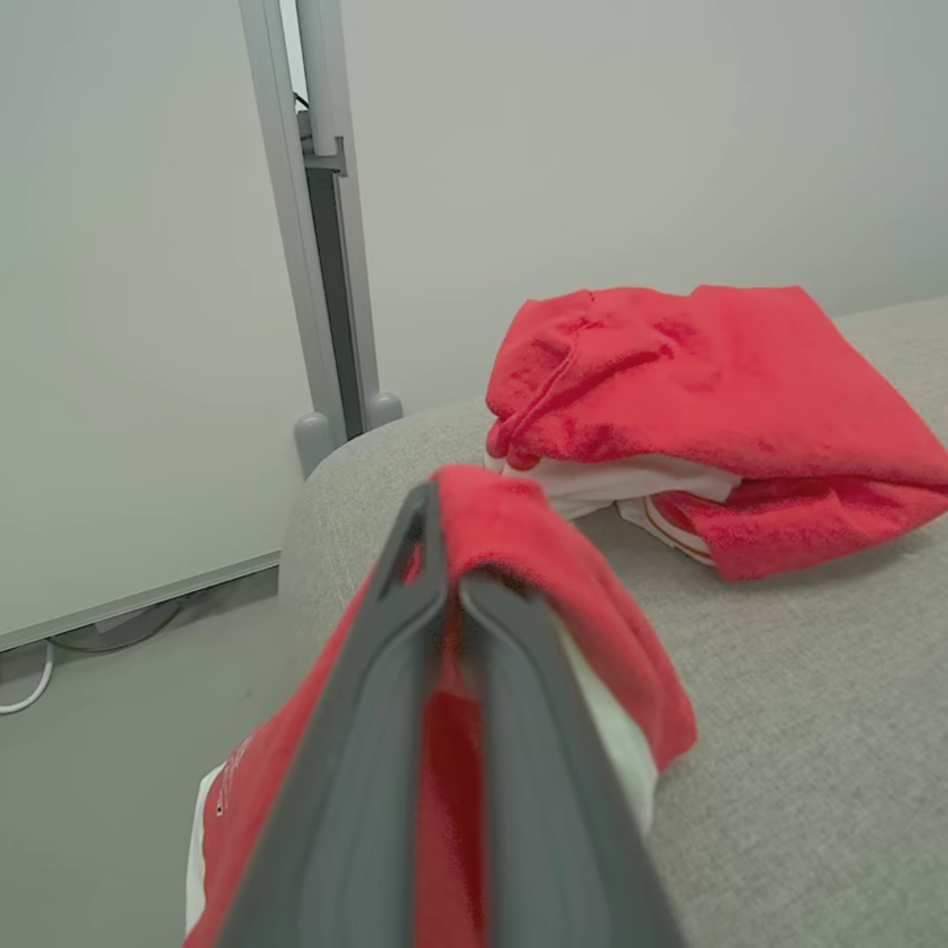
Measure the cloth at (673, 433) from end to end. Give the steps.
Real size ≈ 17.3 cm
Edge pixels: (490, 433), (931, 433)
Apparent size = 931 - 490 = 441 px
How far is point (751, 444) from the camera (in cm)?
22.3
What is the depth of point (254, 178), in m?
0.548
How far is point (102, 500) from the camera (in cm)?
62.2
